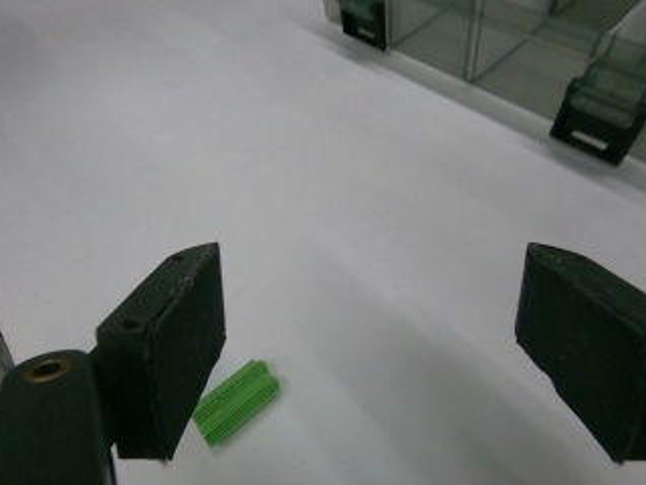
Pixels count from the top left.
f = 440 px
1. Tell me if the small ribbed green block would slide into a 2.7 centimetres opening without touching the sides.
yes
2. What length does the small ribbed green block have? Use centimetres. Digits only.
2.5
